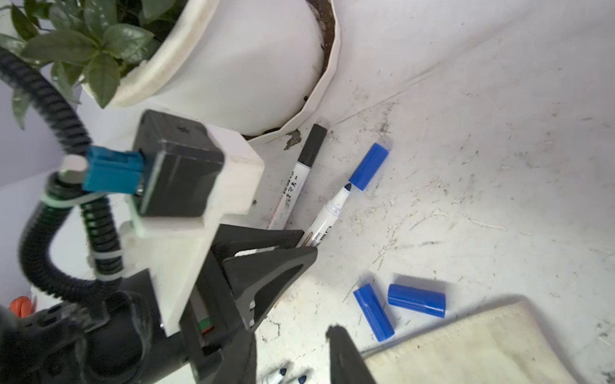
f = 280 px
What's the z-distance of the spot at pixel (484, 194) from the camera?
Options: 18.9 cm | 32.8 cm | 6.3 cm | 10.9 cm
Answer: 18.9 cm
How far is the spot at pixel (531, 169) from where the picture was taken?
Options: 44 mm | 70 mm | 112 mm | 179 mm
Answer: 179 mm
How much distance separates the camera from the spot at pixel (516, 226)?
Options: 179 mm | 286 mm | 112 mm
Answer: 179 mm
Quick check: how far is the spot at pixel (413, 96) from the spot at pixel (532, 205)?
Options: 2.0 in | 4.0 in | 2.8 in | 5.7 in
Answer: 4.0 in
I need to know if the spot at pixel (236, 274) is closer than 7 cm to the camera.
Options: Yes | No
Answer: No
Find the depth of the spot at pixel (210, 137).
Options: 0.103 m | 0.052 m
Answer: 0.103 m
